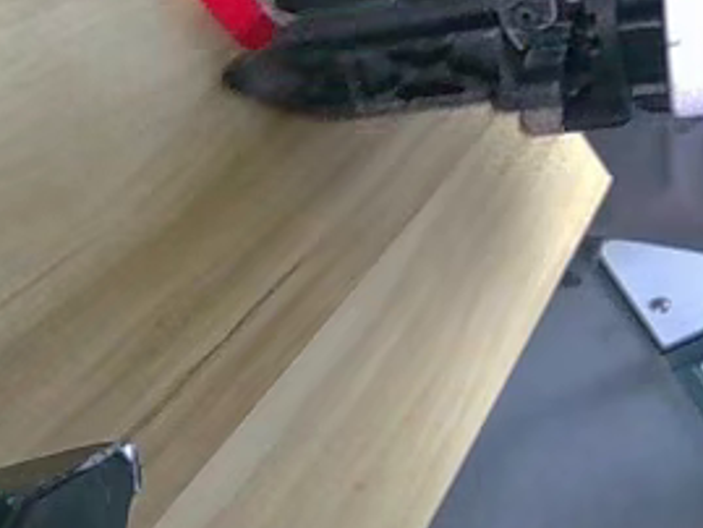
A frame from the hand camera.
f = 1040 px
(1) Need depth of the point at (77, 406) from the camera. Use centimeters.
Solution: 19.8
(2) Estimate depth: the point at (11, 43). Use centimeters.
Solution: 23.0
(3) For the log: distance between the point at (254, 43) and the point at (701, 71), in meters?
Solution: 0.120
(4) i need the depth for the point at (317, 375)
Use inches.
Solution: 9.8
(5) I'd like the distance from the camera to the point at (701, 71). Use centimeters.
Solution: 22.4
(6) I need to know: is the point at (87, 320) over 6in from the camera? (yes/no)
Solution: Yes.
